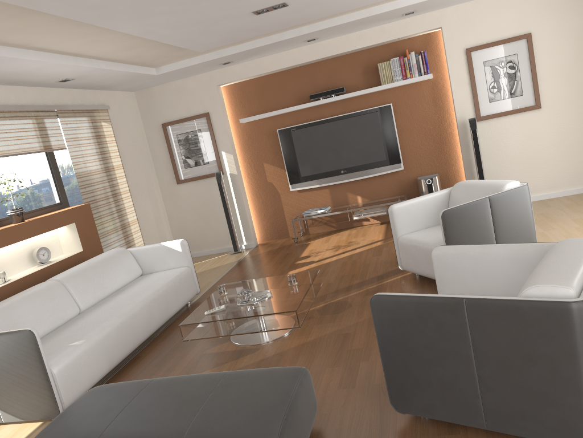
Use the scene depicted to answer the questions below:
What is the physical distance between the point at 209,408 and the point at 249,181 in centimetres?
526

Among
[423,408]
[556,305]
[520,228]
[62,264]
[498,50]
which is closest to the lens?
[556,305]

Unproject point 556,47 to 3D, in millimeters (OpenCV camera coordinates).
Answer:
(3090, -1995, 5887)

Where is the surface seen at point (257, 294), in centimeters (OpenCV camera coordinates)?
(-27, 59, 397)

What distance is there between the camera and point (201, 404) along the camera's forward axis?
2.33 m

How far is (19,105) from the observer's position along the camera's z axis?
4993 mm

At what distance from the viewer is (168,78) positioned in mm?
6675

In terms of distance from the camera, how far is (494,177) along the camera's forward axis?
20.8 feet

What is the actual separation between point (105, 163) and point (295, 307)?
3794 mm

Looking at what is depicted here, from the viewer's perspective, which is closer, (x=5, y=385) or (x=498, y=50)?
(x=5, y=385)

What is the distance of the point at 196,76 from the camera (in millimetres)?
6938

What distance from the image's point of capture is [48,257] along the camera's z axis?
509 centimetres

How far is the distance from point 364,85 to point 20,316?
4.88 meters

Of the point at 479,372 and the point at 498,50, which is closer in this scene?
the point at 479,372

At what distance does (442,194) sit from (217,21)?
250 cm

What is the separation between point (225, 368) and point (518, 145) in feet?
15.2

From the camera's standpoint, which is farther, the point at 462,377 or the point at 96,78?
the point at 96,78

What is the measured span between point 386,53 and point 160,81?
3023 millimetres

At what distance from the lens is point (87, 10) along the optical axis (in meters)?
3.26

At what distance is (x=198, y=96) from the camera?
6994mm

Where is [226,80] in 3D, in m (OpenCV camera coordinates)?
(-0.88, -1.87, 6.85)

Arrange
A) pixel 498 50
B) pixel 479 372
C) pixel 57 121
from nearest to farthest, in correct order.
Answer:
pixel 479 372
pixel 57 121
pixel 498 50

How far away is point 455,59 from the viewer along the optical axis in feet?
20.2
